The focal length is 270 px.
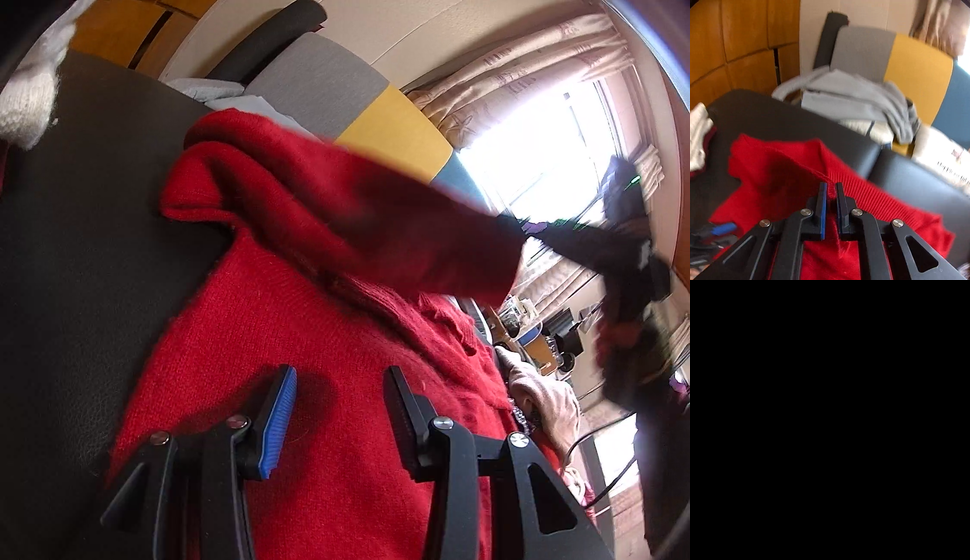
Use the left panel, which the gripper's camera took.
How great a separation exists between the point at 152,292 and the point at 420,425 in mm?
138

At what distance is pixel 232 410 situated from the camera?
0.102 m

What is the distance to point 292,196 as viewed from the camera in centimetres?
17.2

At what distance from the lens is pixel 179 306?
0.123 meters

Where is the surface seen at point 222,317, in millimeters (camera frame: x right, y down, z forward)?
(-61, 10, 128)

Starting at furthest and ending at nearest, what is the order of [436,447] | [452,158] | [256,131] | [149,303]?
[452,158] > [256,131] > [149,303] > [436,447]

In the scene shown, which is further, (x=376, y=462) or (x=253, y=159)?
(x=253, y=159)

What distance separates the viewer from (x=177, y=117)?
9.12 inches

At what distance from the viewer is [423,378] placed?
0.718 feet

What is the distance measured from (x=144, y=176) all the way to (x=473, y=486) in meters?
0.257

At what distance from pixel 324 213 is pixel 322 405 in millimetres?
126

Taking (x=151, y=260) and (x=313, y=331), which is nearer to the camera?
(x=151, y=260)

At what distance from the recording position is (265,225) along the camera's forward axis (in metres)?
0.174

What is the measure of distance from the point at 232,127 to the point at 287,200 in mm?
68

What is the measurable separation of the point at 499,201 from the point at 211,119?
5.286ft

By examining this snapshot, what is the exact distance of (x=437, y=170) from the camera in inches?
36.41

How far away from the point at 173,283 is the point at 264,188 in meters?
0.085

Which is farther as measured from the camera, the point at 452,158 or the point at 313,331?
the point at 452,158

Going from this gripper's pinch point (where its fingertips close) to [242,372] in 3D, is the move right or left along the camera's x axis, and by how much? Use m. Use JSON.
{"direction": "left", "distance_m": 0.046}

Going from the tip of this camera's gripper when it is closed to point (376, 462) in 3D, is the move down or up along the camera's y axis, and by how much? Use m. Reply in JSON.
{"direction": "down", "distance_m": 0.056}

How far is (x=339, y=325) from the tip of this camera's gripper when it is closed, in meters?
0.058

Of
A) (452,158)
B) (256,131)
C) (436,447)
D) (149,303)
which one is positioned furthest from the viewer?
(452,158)

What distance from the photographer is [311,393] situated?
13.6 centimetres

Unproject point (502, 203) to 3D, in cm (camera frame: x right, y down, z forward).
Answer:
(97.4, -57.1, 129.9)

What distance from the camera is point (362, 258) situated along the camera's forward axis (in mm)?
188

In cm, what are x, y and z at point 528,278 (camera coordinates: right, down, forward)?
(132.9, -14.2, 151.5)

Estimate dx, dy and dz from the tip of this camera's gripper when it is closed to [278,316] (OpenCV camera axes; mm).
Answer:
(-36, -24, 24)
